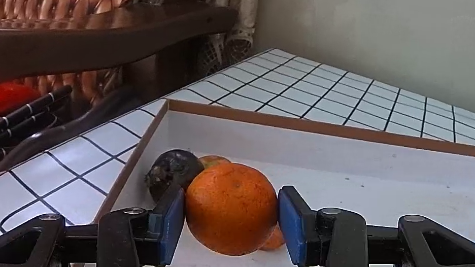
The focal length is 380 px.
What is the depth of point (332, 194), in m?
0.29
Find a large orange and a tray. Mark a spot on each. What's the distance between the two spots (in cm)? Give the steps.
Large orange: at (232, 204), depth ≈ 12.9 cm
Tray: at (474, 191), depth ≈ 31.1 cm
Difference across the image ≈ 24.2 cm
Depth difference = 31.1 − 12.9 = 18.2 cm
Straight-line distance = √(difference across the image² + depth difference²) = √(24.2² + 18.2²) = 30.3 cm
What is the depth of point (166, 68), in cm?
56.6
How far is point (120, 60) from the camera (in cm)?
43.0
